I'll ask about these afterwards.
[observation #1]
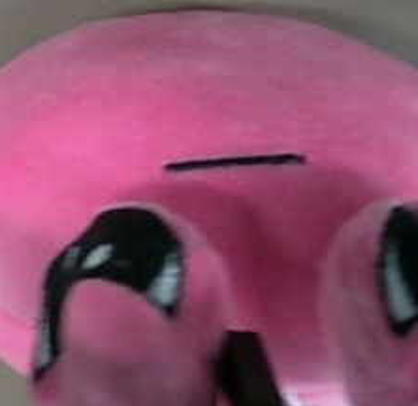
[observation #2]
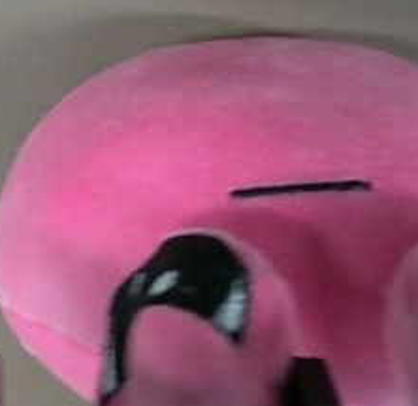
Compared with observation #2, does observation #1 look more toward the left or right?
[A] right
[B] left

[A] right

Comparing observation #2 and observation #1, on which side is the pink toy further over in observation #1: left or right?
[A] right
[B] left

[B] left

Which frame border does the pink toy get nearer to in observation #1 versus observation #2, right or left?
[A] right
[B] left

[B] left

